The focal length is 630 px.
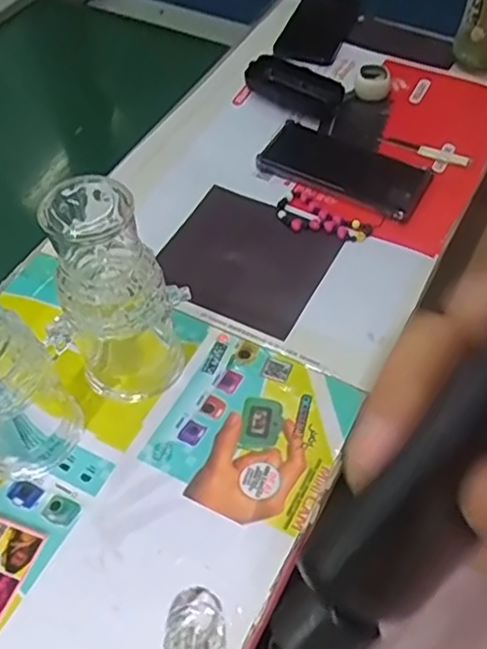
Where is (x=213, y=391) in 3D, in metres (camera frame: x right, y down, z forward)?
(-0.024, 0.054, 0.497)

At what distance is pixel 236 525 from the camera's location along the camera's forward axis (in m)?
0.432

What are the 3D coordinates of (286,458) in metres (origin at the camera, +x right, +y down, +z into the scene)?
(0.032, 0.100, 0.461)

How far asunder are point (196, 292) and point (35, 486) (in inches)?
8.35

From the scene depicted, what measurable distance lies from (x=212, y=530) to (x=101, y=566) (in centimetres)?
7.7

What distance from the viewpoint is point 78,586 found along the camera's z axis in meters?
0.412

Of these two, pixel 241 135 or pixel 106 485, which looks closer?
pixel 106 485

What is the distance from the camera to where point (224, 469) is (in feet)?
1.498

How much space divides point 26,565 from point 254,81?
534mm

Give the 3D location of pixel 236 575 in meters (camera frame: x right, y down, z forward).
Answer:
(-0.004, 0.170, 0.415)

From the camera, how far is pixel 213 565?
418 mm

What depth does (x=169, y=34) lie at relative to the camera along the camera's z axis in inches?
37.36

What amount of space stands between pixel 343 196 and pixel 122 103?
591mm

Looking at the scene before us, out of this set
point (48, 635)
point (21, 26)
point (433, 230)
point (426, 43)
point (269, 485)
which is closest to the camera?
point (48, 635)

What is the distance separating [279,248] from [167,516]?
26.4 centimetres

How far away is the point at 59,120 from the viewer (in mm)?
955

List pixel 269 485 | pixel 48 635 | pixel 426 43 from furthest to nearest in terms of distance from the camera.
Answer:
pixel 426 43
pixel 269 485
pixel 48 635

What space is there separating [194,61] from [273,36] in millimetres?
225

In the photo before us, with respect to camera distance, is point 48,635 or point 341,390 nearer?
point 48,635

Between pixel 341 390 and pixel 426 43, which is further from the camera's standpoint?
pixel 426 43

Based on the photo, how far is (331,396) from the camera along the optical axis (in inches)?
19.18

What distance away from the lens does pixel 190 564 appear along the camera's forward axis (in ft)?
1.370

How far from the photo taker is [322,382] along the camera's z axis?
0.493 meters
